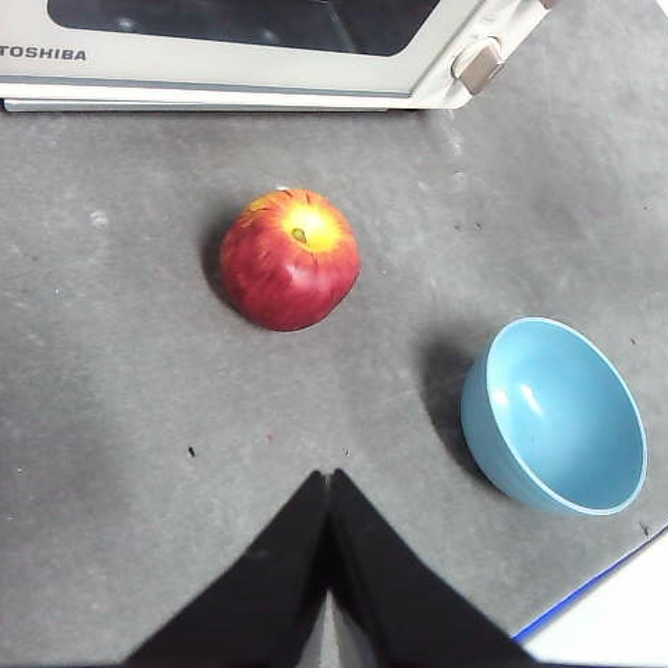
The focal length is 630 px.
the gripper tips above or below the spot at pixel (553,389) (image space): below
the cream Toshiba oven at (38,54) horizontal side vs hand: left
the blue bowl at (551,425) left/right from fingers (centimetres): 14.9 right
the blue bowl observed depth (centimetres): 42.7
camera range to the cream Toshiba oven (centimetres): 30.7
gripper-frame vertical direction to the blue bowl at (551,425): down
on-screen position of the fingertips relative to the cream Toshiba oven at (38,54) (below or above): below
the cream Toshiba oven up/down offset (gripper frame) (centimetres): 9.0 up
